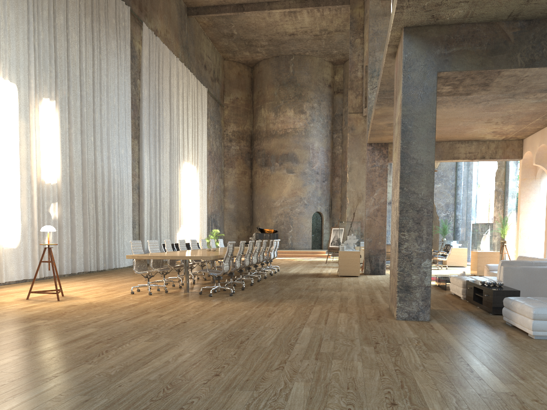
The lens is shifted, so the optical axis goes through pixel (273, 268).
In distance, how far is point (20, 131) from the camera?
34.6 ft

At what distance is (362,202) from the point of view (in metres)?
20.6

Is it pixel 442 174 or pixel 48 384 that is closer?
pixel 48 384

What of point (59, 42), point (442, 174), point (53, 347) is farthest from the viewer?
point (442, 174)

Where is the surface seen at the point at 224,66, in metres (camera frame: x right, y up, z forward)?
(-2.91, 12.02, 27.93)

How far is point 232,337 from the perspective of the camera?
522 cm

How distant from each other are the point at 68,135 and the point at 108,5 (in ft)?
16.0

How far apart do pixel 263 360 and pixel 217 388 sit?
2.86ft

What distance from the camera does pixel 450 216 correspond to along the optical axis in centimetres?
1962

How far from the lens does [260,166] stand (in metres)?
28.4

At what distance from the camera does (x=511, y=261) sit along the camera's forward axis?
841cm

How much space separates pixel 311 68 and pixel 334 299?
22.4 metres

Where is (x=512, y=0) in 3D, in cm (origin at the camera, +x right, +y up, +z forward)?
(275, 309, 541)

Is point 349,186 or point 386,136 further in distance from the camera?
point 349,186

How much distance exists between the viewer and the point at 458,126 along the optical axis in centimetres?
1152

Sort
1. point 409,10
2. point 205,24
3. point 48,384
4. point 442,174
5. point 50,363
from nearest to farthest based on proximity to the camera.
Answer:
point 48,384, point 50,363, point 409,10, point 442,174, point 205,24

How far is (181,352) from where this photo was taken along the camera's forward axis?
4511mm

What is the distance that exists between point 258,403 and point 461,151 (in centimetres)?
1227

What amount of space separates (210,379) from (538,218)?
1258 cm

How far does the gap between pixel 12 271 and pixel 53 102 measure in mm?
4415

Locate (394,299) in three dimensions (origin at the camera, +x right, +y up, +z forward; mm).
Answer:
(1707, -435, 6625)

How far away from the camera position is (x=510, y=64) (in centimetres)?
594

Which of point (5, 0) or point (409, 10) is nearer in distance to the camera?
point (409, 10)
